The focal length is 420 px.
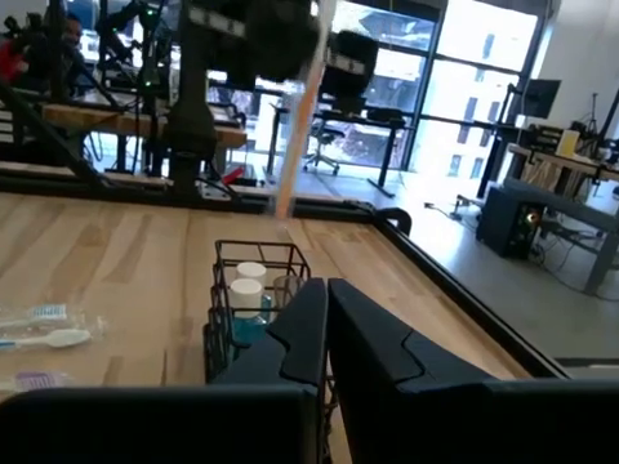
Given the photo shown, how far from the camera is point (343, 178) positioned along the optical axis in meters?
4.436

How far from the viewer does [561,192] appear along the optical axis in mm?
3397

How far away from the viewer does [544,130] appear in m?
3.428

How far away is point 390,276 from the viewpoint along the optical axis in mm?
603

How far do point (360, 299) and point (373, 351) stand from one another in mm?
22

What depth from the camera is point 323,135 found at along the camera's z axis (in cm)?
441.9

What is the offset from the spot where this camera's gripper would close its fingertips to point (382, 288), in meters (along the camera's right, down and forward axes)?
(0.090, 0.057, 0.456)

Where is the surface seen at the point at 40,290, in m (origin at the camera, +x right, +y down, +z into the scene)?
(-0.274, 0.060, 0.416)

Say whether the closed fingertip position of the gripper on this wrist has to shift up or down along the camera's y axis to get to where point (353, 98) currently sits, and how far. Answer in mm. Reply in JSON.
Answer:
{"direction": "up", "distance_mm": 152}

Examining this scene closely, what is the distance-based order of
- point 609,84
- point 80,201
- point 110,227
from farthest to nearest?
point 609,84, point 80,201, point 110,227

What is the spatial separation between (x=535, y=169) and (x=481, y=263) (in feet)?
3.648

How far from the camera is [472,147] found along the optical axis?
484.8 cm

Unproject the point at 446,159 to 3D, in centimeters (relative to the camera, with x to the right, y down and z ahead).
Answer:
(158.1, -84.1, 489.2)

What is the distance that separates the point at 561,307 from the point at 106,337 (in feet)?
9.178

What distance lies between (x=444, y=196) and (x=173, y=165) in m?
4.038

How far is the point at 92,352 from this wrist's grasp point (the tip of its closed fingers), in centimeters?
31.8

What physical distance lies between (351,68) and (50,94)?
1677 mm

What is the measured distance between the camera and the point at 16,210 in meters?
0.587

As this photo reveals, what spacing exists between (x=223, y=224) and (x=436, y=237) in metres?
2.940

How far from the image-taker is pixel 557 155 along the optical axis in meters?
3.185

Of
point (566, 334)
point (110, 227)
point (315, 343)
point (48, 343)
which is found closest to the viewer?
point (315, 343)

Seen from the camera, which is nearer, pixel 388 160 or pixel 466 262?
pixel 466 262

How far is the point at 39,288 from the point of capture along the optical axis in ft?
1.377

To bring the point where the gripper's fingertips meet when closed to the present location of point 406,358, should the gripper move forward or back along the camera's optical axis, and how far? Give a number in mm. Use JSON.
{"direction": "back", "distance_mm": 43}

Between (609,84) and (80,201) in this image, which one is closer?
(80,201)

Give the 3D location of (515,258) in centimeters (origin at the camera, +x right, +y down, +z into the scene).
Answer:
(156.1, 20.1, 323.6)

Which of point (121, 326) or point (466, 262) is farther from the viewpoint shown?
point (466, 262)
